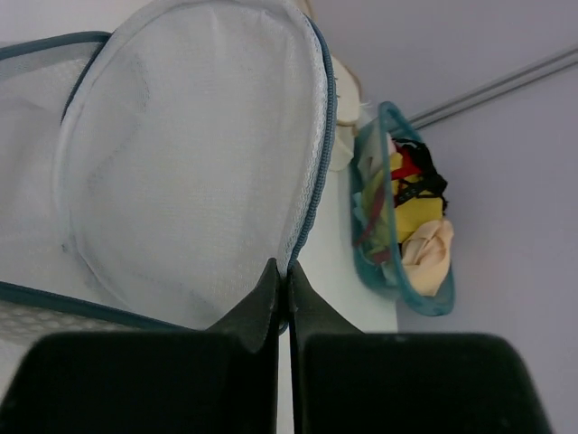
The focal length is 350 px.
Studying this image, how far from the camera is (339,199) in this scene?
579 millimetres

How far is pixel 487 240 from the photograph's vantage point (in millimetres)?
643

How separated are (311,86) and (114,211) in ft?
0.45

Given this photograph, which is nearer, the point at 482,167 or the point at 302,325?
the point at 302,325

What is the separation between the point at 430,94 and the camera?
2.427 feet

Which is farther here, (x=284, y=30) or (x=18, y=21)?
(x=18, y=21)

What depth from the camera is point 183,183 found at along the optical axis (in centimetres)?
17.5

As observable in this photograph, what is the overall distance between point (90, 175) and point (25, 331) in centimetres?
10.4

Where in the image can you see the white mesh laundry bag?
[189,154]

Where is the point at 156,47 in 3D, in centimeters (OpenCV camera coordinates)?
(-6.3, -8.3, 17.0)

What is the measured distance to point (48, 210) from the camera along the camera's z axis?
0.728 ft

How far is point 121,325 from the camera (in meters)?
0.20

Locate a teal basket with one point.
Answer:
(393, 291)

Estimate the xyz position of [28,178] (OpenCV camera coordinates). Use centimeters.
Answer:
(-16.5, -2.5, 22.3)

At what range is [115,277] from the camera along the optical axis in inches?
8.09

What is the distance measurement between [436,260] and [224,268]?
0.46m

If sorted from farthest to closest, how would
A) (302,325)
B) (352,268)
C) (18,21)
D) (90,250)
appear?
(352,268) > (18,21) > (90,250) > (302,325)

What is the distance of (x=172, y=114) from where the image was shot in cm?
17.4

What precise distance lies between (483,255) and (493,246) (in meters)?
0.02
